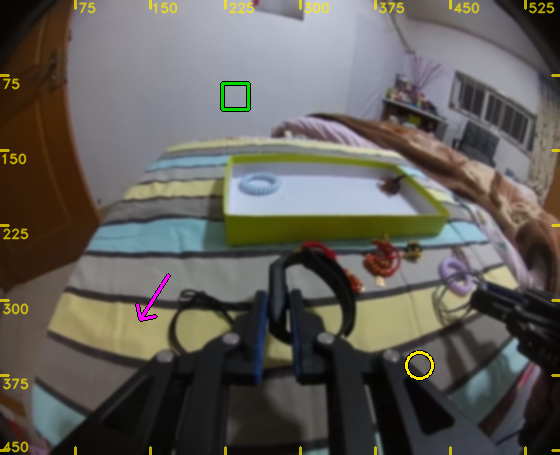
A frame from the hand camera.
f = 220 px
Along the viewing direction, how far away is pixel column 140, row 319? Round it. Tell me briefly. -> About 13 cm from the camera.
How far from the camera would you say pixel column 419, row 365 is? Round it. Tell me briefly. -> 11 cm or so.
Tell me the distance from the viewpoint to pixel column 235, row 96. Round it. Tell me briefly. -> The depth is 109 cm.
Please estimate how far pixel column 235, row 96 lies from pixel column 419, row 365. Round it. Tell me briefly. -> I'd say 143 cm.
